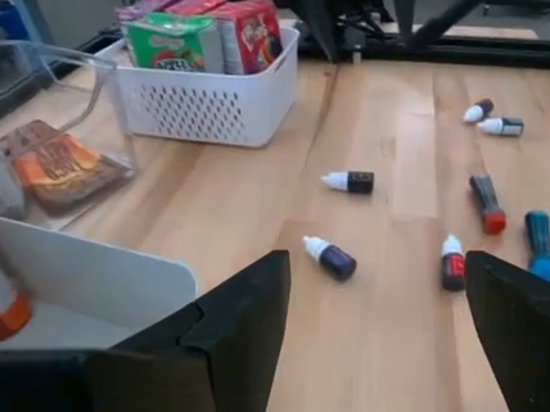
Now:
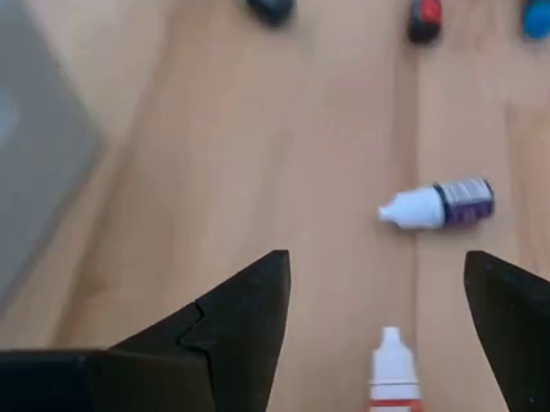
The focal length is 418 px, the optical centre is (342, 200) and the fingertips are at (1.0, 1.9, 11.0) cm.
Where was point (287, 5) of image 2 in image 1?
[350, 267]
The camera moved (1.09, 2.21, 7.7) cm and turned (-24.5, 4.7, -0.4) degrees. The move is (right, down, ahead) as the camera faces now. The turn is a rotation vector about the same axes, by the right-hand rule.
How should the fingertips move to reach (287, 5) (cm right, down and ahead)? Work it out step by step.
Match in image 1: (350, 267)
Lens distortion: small
Without the rotation = (350, 267) rotated by (24.5, -4.7, 0.4) degrees = (315, 85)
Disparity in y = 85 − 5 = 80 px
Pixels from centre = 85 − 200 = -115 px
Depth = (focal length × move down − pixels from centre × move ahead) ÷ disparity = (418 × 2.21 − (-115) × 7.7) ÷ 80 = (923.78 − (-885.5)) ÷ 80 = 1809.28 ÷ 80 = 22.6 cm
Right of the camera = (x − centre x) × depth ÷ focal length = (287 − 342) × 22.6 ÷ 418 = -3.0 cm
Down from the camera = (y − centre y) × depth ÷ focal length = (5 − 200) × 22.6 ÷ 418 = -10.5 cm
From the fingertips = (right, down, depth) − fingertips = (-3.0, -10.5, 22.6) − (1.0, 1.9, 11.0) = (-4.0, -12.4, 11.6) cm
If I closed now, would that point be between the fingertips? no
